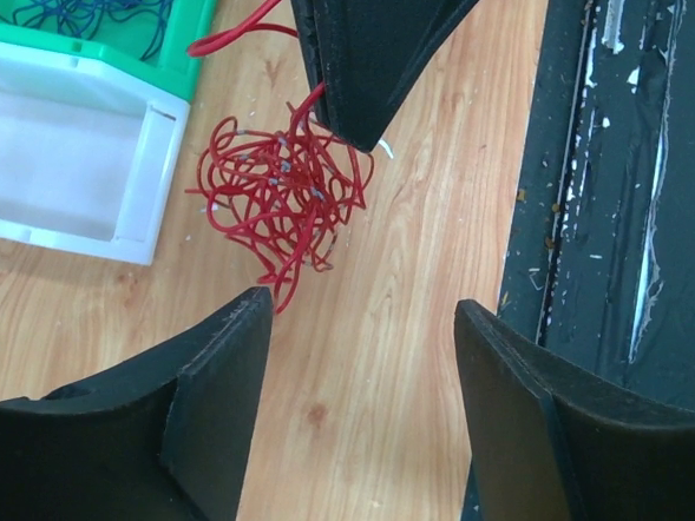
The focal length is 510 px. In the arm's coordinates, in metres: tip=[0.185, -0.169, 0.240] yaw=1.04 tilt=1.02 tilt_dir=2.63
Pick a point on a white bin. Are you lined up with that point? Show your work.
White bin: at (150, 180)
Spot straight below the gripper: (377, 314)
Gap right in the image ≈ -0.156 m
Gap up in the image ≈ 0.088 m
Image right, in the arm's axes = (cos(yaw), sin(yaw)) = (cos(1.04), sin(1.04)) = (0.506, 0.862)
Image up, in the arm's axes = (-sin(yaw), cos(yaw)) = (-0.862, 0.506)
Move = gap right × image right + gap up × image up = -0.156 × (0.506, 0.862) + 0.088 × (-0.862, 0.506) = (-0.155, -0.090) m
Goal = tip + move = (0.185, -0.169) + (-0.155, -0.090) = (0.030, -0.259) m
Distance to move = √((-0.155)² + (-0.090)²) = 0.179 m
Lined up (within 0.02 m)? 0.179 ≥ 0.02, so no
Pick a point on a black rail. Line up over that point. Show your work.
Black rail: at (622, 191)
Spot straight below the gripper: (377, 314)
Gap right in the image ≈ 0.185 m
Gap up in the image ≈ 0.096 m
Image right, in the arm's axes = (cos(yaw), sin(yaw)) = (cos(1.04), sin(1.04)) = (0.506, 0.862)
Image up, in the arm's axes = (-sin(yaw), cos(yaw)) = (-0.862, 0.506)
Move = gap right × image right + gap up × image up = 0.185 × (0.506, 0.862) + 0.096 × (-0.862, 0.506) = (0.011, 0.208) m
Goal = tip + move = (0.185, -0.169) + (0.011, 0.208) = (0.196, 0.039) m
Distance to move = √(0.011² + 0.208²) = 0.208 m
Lined up already (within 0.02 m)? 0.208 ≥ 0.02, so no
